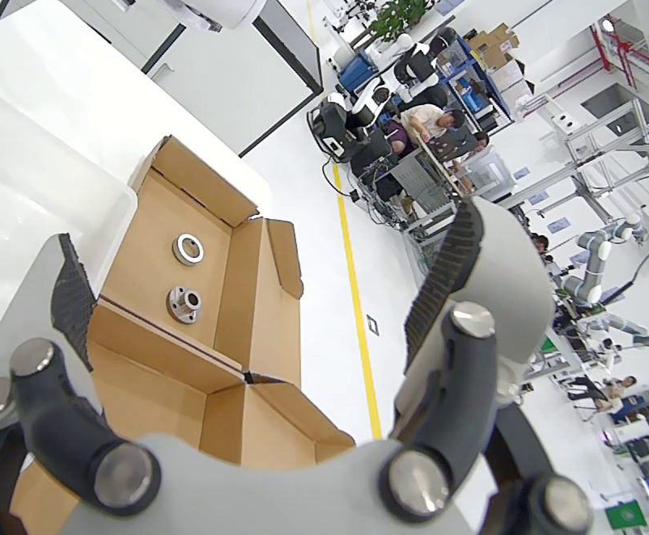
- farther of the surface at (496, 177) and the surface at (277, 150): the surface at (496, 177)
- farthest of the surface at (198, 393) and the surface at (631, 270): the surface at (631, 270)
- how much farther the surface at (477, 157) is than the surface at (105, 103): 4.0 m
